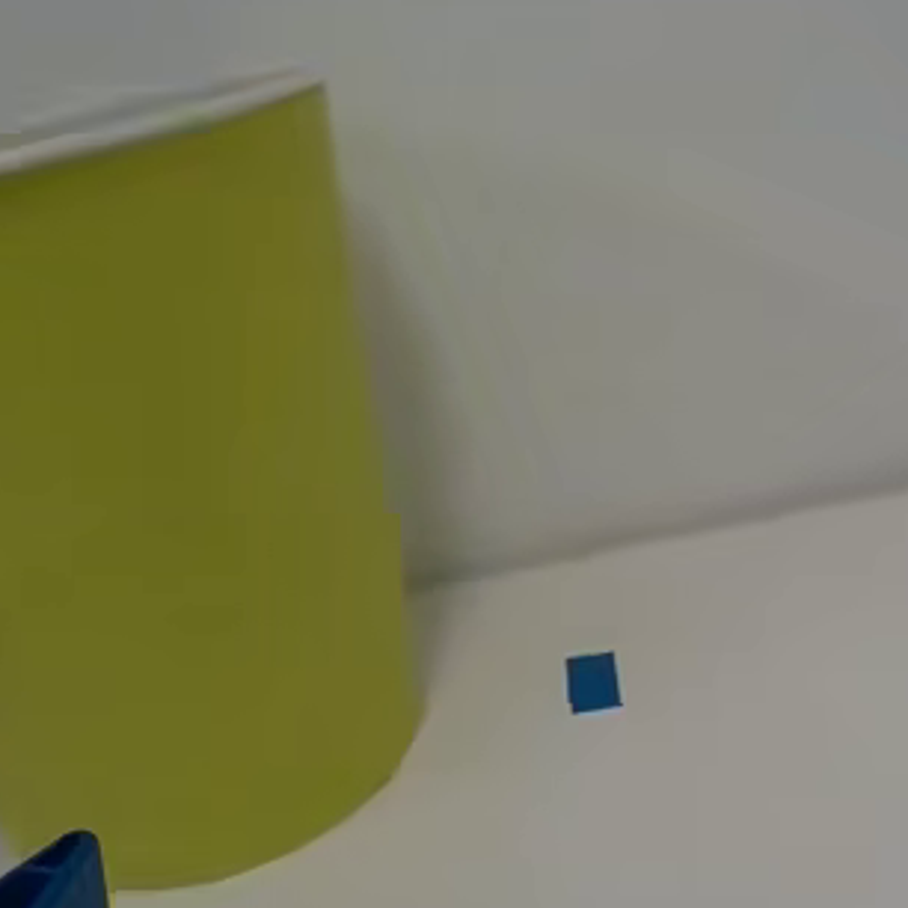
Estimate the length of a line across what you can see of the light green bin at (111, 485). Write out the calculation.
Physical size: about 28.1 cm
Opposite edges: (43, 124), (174, 884)
Size in pixels = sqrt((174 - 43)^2 + (884 - 124)^2) = 771 px
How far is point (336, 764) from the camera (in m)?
0.39
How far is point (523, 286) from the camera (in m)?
0.48
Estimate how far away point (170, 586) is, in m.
0.33
